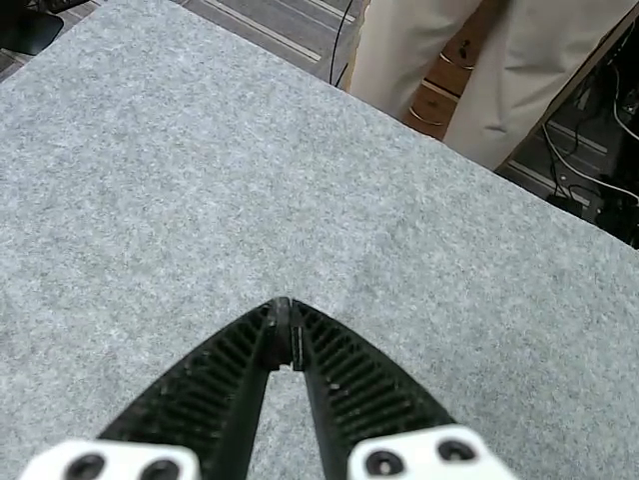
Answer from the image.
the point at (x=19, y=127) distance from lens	429 millimeters
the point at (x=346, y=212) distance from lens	408 millimeters
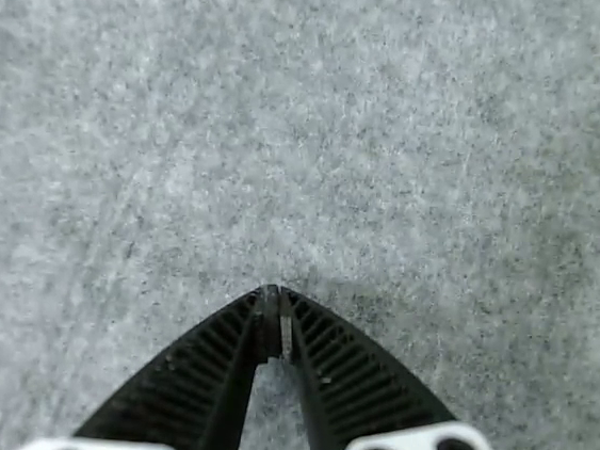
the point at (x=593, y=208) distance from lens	137 millimeters
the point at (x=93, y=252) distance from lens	137 millimeters
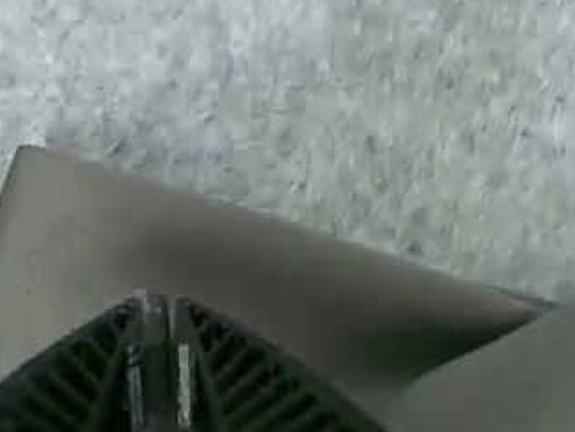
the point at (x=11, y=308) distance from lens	149 millimeters
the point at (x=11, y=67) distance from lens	153 millimeters
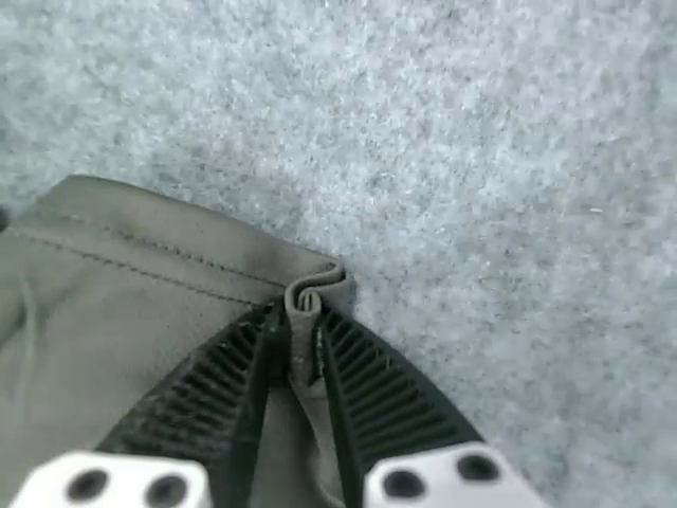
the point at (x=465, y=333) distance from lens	149 millimeters
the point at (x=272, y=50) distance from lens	142 millimeters
